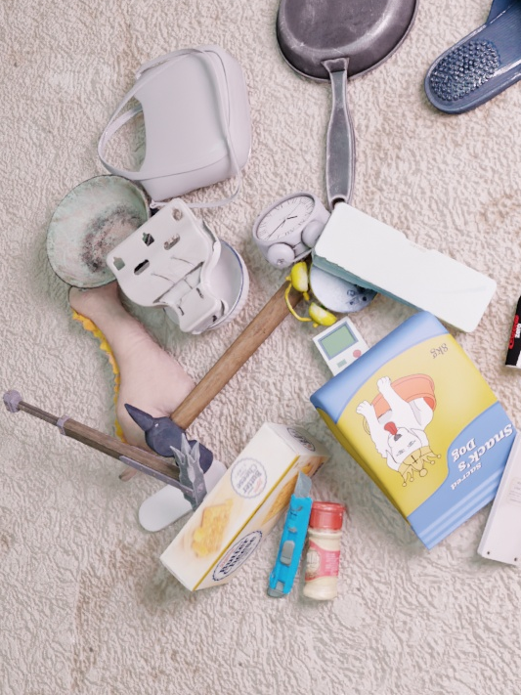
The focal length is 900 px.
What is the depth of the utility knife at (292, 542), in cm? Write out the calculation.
Edge pixels: (309, 477), (277, 597)
True size parallel to the image plane: about 14.3 cm
Apparent size = sqrt((309 - 277)^2 + (597 - 477)^2) = 124 px
Distance from the camera = focal length * true size / apparent size = 900 * 14.3 / 124 = 103.8 cm
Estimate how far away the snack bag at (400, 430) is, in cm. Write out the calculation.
Edge pixels: (365, 351), (487, 504)
True size parallel to the image plane: about 20.8 cm
Apparent size = sqrt((487 - 365)^2 + (504 - 351)^2) = 196 px
Distance from the camera = focal length * true size / apparent size = 900 * 20.8 / 196 = 95.5 cm
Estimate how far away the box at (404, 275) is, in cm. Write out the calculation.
Edge pixels: (323, 229), (484, 312)
True size parallel to the image plane: about 19.9 cm
Apparent size = sqrt((484 - 323)^2 + (312 - 229)^2) = 181 px
Distance from the camera = focal length * true size / apparent size = 900 * 19.9 / 181 = 99.0 cm
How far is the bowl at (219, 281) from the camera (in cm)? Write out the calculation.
Edge pixels: (242, 258), (183, 331)
True size parallel to the image plane: about 11.7 cm
Apparent size = sqrt((242 - 183)^2 + (331 - 258)^2) = 94 px
Distance from the camera = focal length * true size / apparent size = 900 * 11.7 / 94 = 112.0 cm
